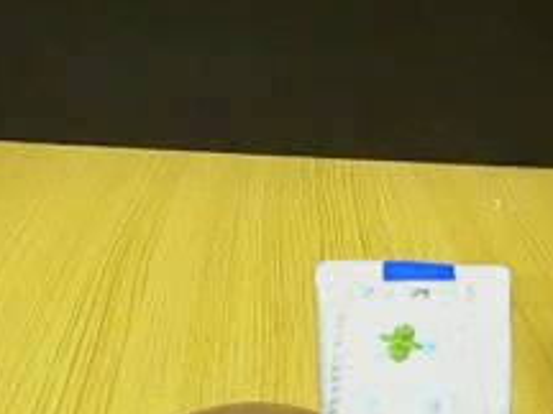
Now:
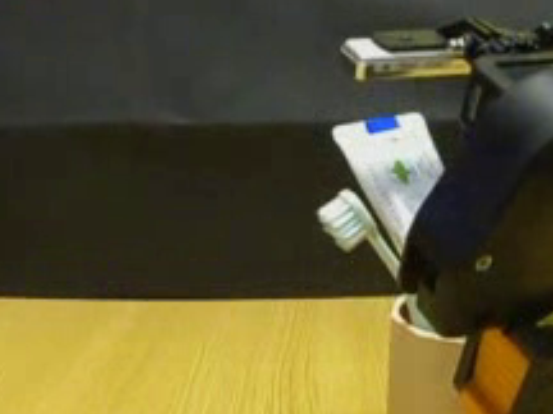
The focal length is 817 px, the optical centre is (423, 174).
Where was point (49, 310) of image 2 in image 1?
out of view
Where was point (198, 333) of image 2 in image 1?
[27, 191]
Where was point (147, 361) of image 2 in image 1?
out of view
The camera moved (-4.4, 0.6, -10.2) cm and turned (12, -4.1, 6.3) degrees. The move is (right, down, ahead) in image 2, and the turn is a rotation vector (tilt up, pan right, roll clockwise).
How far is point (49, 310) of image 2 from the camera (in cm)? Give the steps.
Same point in image 1: out of view, so can't triangulate
Depth by eye: about 62.7 cm
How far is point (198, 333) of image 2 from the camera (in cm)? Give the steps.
Same point in image 1: (27, 191)
Lens distortion: too large to triangulate
Depth by eye: about 58.9 cm
